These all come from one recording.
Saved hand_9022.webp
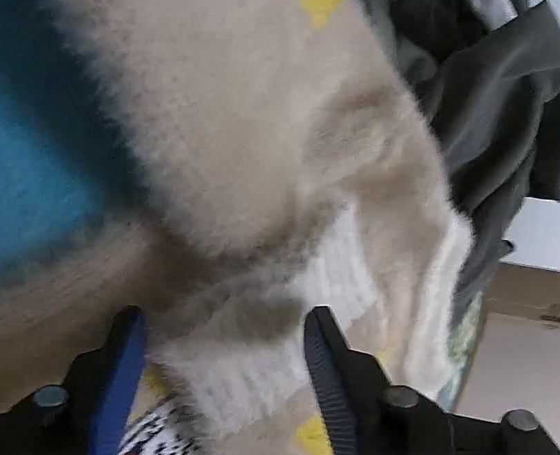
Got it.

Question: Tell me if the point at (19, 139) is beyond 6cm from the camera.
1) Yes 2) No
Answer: 1

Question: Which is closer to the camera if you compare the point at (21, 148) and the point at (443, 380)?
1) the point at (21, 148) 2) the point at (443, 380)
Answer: 1

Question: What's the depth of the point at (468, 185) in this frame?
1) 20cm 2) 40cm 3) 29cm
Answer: 3

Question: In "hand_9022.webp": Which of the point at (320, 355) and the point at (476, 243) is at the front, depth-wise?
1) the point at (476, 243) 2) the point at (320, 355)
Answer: 2

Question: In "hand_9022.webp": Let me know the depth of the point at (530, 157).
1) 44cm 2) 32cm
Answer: 2

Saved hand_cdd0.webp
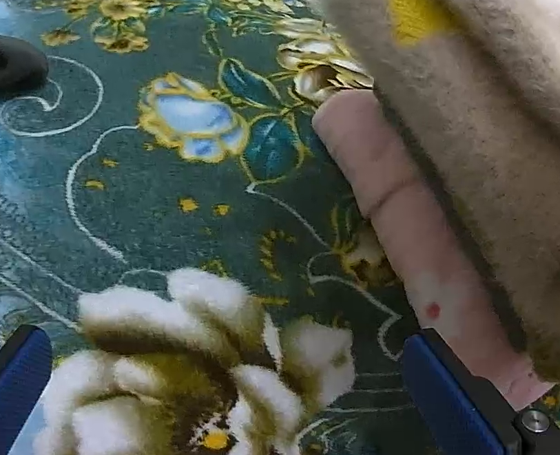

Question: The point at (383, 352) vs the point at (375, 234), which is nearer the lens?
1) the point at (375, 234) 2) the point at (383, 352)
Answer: 2

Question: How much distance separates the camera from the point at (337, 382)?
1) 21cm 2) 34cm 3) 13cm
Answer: 1

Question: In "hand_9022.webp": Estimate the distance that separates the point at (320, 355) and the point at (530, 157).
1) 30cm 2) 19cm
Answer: 1

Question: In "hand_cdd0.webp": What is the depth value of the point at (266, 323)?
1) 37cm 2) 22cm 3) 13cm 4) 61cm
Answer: 2

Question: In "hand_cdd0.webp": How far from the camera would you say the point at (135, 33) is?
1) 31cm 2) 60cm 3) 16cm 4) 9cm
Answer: 1

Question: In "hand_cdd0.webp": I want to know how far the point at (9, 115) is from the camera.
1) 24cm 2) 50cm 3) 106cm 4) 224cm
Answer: 1

